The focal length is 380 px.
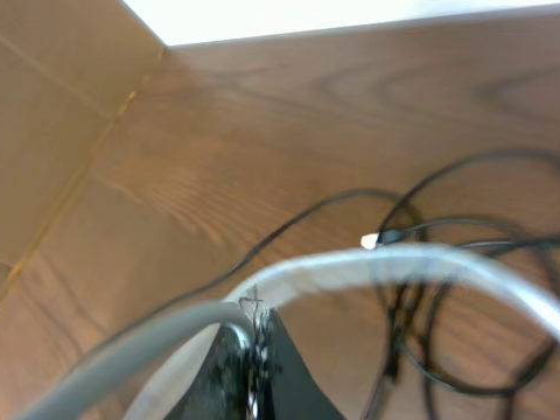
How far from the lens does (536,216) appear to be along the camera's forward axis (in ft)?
1.026

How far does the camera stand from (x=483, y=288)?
308 mm

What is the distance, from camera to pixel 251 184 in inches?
19.60

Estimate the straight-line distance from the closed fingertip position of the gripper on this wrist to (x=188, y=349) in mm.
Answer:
371

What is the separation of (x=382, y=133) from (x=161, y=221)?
33.9cm

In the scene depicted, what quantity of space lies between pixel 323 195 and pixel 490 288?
0.184 m

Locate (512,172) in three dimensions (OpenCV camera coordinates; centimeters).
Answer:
(19.4, -3.2, 33.7)

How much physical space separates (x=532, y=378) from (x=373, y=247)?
149 millimetres

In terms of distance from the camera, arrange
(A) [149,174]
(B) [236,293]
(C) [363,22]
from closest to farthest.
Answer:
(B) [236,293]
(C) [363,22]
(A) [149,174]

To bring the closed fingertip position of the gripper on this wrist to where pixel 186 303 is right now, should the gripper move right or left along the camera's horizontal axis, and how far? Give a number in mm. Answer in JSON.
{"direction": "left", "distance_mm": 107}

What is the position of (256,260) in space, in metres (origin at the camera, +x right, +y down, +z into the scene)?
(-0.029, 0.058, 0.437)

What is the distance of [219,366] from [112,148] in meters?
0.803

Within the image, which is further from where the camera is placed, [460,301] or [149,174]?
[149,174]

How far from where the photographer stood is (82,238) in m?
0.673

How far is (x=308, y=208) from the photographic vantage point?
1.414 ft

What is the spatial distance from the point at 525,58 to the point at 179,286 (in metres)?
0.447

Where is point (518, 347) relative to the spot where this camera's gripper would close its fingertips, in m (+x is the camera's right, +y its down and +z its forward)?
(0.175, 0.061, 0.186)

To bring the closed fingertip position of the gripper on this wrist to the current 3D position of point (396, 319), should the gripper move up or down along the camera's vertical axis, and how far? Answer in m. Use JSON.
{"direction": "down", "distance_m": 0.058}

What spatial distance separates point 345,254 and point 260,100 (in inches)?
11.71

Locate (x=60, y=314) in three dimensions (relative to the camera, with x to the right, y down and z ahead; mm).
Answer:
(-369, 176, 600)

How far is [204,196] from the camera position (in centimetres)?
53.7

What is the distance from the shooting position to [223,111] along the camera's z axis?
2.011 feet

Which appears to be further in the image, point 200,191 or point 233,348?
point 200,191

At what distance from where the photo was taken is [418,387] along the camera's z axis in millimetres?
299

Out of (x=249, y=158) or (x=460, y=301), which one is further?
(x=249, y=158)

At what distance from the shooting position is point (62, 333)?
572 millimetres

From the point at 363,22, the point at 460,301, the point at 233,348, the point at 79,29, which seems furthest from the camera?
the point at 79,29
